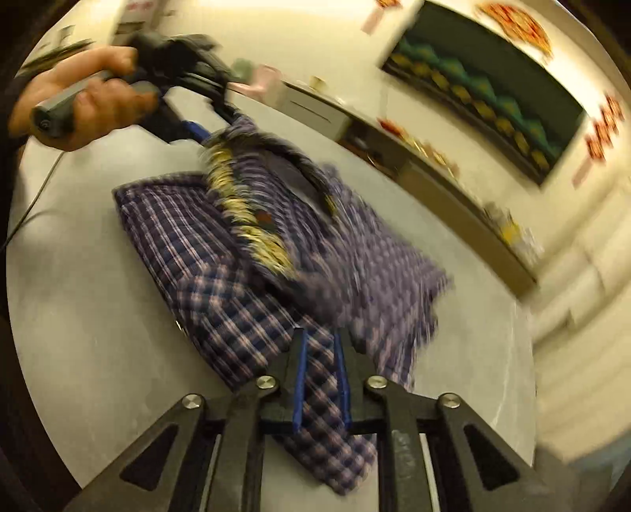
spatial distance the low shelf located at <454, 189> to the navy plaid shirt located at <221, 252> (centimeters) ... 152.1
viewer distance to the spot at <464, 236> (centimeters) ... 134.9
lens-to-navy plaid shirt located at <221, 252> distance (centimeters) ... 17.5
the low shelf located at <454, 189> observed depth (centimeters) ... 127.6
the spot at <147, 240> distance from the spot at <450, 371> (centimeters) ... 34.9
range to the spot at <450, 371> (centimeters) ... 25.5
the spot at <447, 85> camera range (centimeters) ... 109.7
